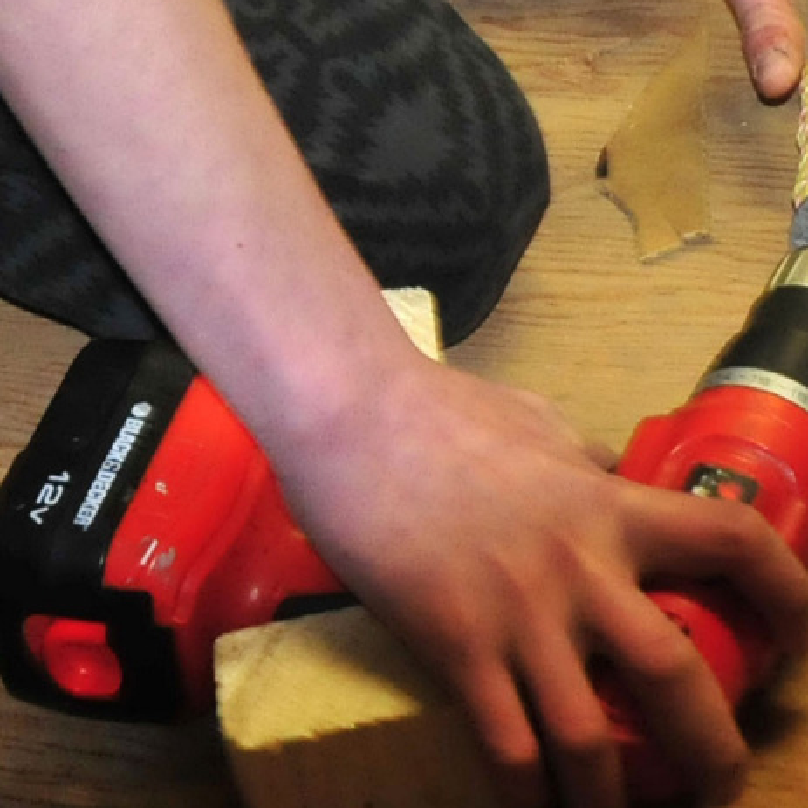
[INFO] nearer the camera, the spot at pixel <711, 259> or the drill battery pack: The drill battery pack.
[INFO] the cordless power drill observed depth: 768 millimeters.
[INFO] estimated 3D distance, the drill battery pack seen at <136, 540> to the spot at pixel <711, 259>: 229 millimeters.
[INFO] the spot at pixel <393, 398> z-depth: 738 millimeters.
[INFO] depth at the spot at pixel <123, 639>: 755 millimeters.
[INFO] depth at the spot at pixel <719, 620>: 739 millimeters.
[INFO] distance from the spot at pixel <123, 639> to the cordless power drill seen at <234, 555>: 36 millimeters.
